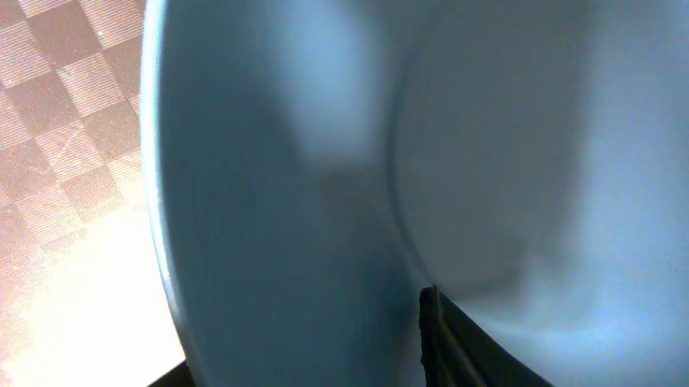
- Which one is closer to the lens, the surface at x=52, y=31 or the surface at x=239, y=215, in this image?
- the surface at x=239, y=215
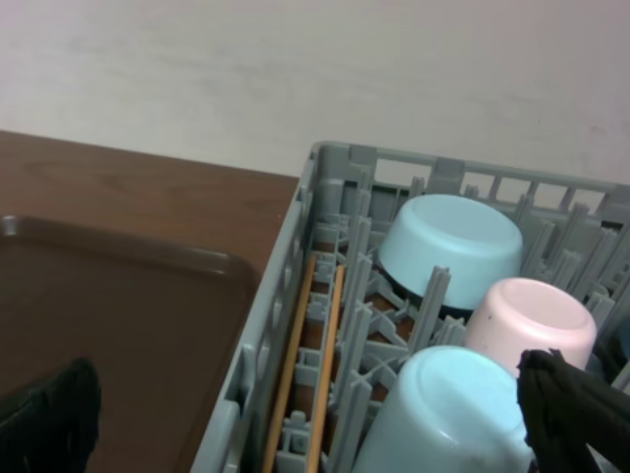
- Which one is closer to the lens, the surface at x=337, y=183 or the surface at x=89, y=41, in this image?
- the surface at x=337, y=183
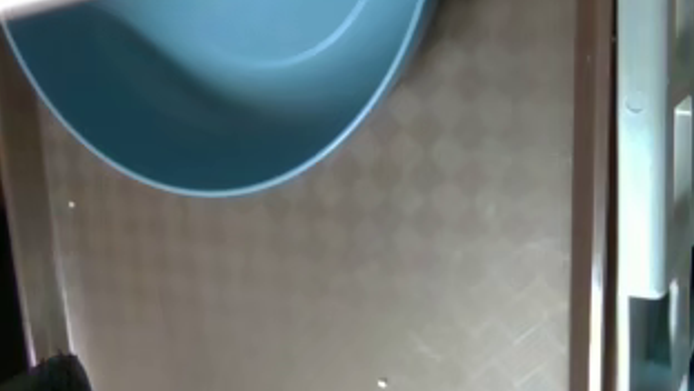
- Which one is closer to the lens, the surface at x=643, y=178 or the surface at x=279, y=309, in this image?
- the surface at x=643, y=178
